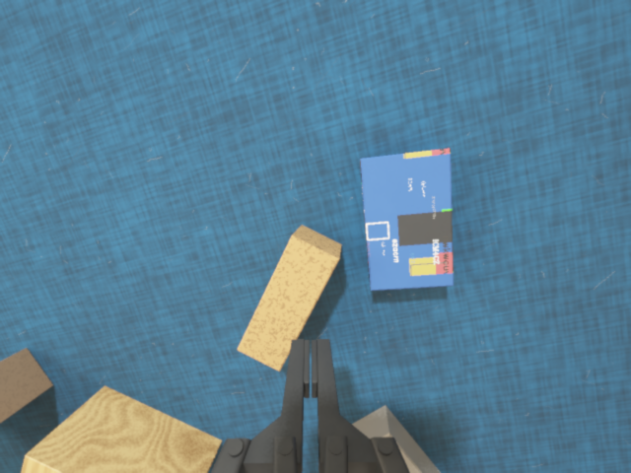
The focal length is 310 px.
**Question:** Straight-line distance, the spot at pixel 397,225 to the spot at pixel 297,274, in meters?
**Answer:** Around 0.058 metres.

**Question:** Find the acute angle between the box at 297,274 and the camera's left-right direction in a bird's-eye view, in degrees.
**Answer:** Around 64°.

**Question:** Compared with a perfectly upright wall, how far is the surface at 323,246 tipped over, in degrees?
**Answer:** Around 1°.

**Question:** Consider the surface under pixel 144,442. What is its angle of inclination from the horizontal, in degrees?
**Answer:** Around 90°.

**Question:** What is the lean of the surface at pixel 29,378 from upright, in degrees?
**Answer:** Around 0°.

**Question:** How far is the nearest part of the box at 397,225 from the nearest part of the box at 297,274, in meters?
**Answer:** Around 0.015 metres.

